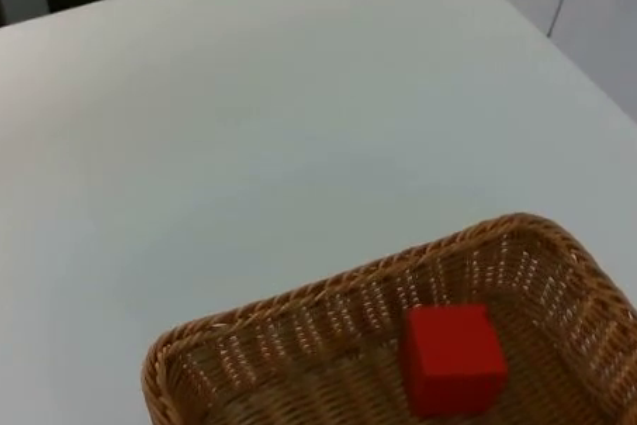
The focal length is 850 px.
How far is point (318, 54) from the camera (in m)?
0.74
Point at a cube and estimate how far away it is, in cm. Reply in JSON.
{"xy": [452, 359], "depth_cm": 49.4}
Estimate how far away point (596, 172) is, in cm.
68.0
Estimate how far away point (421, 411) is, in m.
0.52
